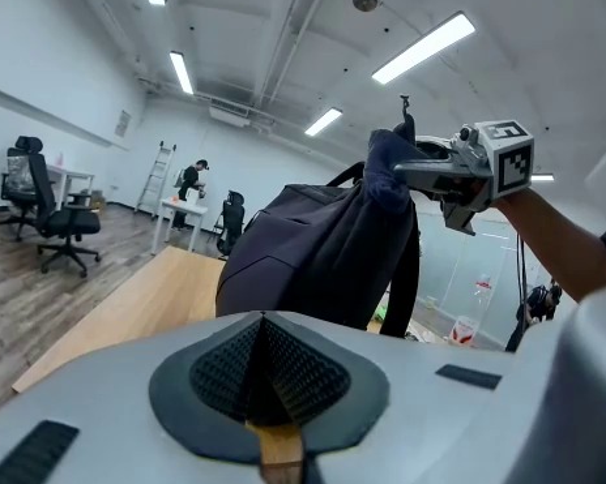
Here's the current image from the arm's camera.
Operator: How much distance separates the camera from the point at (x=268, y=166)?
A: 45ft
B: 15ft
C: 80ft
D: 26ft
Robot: B
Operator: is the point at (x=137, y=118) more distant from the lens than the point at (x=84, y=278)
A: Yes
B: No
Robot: A
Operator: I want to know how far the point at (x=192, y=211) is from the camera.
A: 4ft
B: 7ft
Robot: B
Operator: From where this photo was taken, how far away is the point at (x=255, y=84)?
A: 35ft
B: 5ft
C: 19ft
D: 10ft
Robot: D
